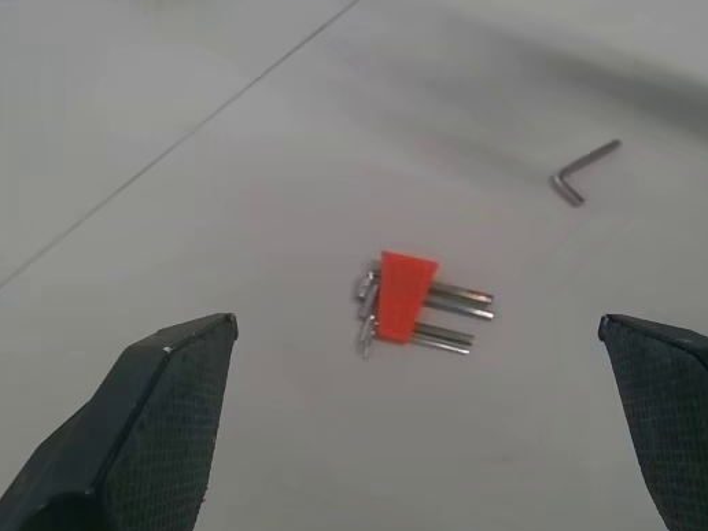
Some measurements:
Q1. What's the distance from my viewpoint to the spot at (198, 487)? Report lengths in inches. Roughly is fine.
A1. The camera is 3 in from the spot at (198, 487).

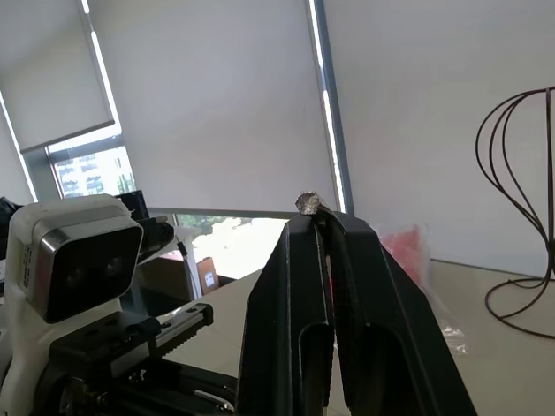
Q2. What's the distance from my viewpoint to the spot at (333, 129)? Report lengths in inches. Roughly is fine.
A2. The camera is 40 in from the spot at (333, 129).

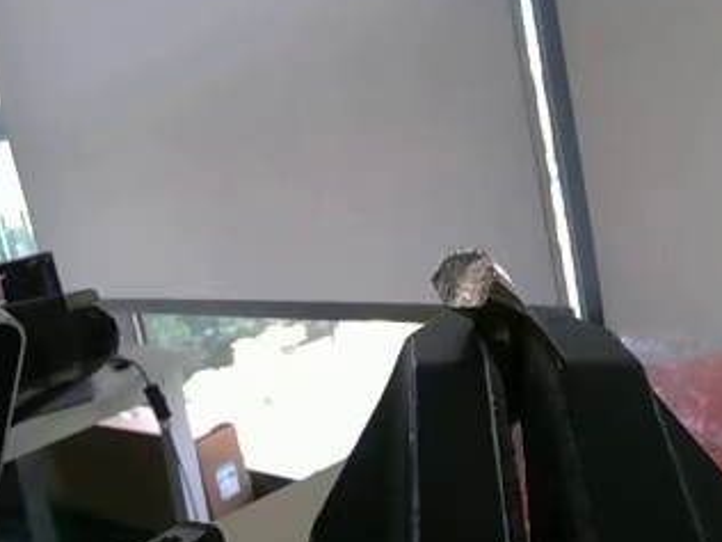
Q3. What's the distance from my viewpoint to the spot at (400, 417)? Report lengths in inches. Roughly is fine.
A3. The camera is 3 in from the spot at (400, 417).

